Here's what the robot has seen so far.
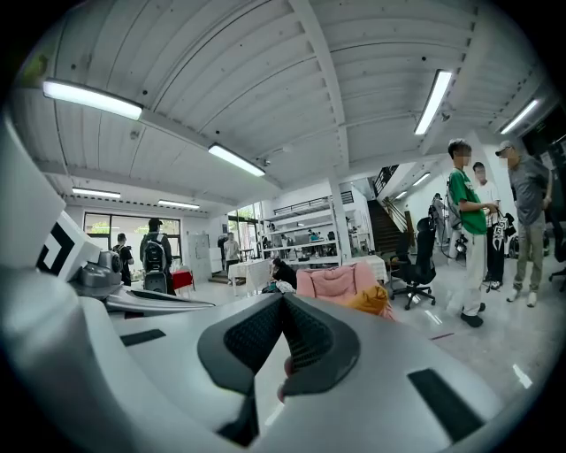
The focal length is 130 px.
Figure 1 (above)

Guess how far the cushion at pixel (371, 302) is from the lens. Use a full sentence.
The cushion at pixel (371, 302) lies at roughly 0.52 metres from the camera.
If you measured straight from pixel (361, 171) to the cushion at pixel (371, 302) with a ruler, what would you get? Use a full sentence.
The 3D distance between pixel (361, 171) and the cushion at pixel (371, 302) comes to 3.22 metres.
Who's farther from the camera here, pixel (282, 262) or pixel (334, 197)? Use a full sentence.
Of pixel (282, 262) and pixel (334, 197), the one sitting further away is pixel (334, 197).
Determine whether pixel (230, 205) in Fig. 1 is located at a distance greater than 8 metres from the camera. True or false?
false
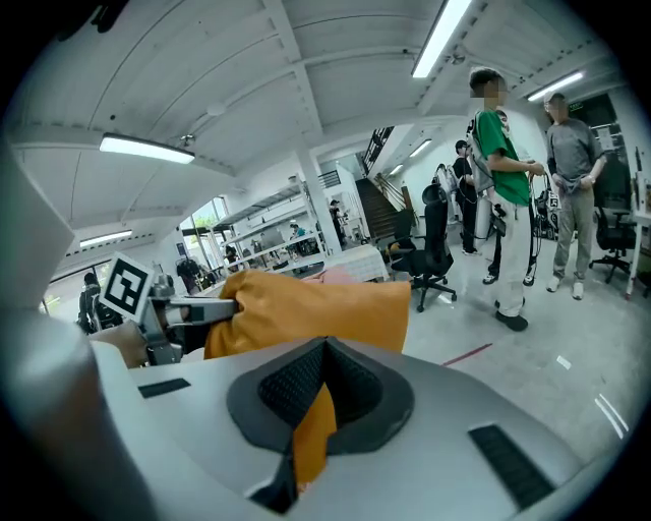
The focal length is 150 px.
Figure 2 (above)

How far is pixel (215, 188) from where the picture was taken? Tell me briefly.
Pixel (215, 188) lies at roughly 2.66 metres from the camera.
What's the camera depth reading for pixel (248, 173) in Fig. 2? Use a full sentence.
The picture puts pixel (248, 173) in Fig. 2 at a depth of 2.54 metres.
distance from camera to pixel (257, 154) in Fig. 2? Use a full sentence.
The range from the camera to pixel (257, 154) in Fig. 2 is 2.40 metres.
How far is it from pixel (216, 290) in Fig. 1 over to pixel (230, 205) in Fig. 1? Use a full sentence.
The distance from pixel (216, 290) in Fig. 1 to pixel (230, 205) in Fig. 1 is 2.70 metres.
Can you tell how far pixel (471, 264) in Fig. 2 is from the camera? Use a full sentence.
Looking through the camera, pixel (471, 264) in Fig. 2 is about 1.71 metres away.
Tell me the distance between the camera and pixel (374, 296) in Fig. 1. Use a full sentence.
Measured from the camera, pixel (374, 296) in Fig. 1 is 0.53 metres away.
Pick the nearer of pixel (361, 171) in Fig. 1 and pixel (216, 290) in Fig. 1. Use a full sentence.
Looking at pixel (361, 171) in Fig. 1 and pixel (216, 290) in Fig. 1, the camera sits closer to pixel (361, 171) in Fig. 1.
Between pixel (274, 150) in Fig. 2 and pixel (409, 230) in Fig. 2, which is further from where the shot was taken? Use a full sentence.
Of pixel (409, 230) in Fig. 2 and pixel (274, 150) in Fig. 2, the more distant from the viewpoint is pixel (274, 150) in Fig. 2.
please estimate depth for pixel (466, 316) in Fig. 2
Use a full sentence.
Relative to the camera, pixel (466, 316) in Fig. 2 sits at a depth of 1.03 metres.
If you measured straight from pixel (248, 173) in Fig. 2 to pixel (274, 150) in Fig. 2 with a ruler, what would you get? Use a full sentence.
Pixel (248, 173) in Fig. 2 and pixel (274, 150) in Fig. 2 sit about 0.66 metres from each other.
